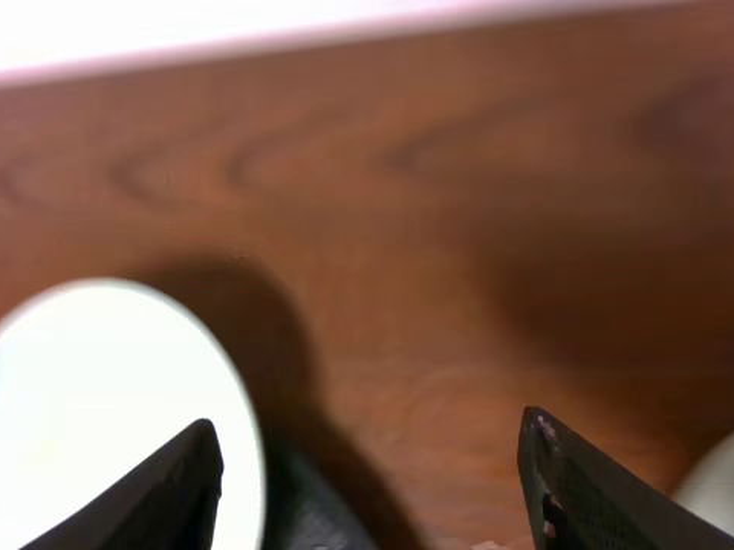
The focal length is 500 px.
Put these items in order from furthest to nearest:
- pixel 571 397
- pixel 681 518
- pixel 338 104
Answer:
pixel 338 104
pixel 571 397
pixel 681 518

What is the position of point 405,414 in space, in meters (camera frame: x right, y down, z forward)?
(0.018, 0.063, 0.225)

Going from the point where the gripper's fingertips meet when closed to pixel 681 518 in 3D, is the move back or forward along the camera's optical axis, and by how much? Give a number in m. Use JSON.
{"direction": "back", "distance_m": 0.037}

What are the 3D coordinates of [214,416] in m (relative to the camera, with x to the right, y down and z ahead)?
(-0.067, 0.062, 0.217)

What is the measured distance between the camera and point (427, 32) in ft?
0.982

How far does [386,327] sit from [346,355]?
0.024 meters

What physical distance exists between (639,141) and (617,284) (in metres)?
0.075

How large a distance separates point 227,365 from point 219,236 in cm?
9.9

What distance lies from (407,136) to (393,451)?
16.5 centimetres

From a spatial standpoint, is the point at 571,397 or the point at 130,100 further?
the point at 130,100

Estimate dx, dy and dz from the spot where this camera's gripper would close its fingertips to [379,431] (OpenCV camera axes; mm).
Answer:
(8, 37, 131)

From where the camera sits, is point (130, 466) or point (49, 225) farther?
point (49, 225)

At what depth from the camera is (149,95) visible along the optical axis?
1.125 feet

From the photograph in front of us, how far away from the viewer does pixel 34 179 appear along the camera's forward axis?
0.344 metres

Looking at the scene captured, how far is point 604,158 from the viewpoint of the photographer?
0.243 metres

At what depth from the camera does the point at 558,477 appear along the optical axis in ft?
0.250

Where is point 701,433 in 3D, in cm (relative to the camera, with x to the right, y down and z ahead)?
(13.0, 6.2, 19.5)

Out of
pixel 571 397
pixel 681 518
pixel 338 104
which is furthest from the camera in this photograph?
pixel 338 104

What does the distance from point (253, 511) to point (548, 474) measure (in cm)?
15.8

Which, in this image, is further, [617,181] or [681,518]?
[617,181]

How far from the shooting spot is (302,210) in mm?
277

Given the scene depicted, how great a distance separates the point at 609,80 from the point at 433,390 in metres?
0.183

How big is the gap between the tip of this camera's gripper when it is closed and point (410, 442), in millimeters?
134

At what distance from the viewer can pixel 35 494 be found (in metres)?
0.233

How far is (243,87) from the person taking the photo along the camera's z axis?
1.056 ft

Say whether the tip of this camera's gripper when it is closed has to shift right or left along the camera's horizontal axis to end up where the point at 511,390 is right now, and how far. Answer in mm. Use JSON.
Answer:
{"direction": "right", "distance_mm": 65}

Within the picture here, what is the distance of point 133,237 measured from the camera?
0.303 metres
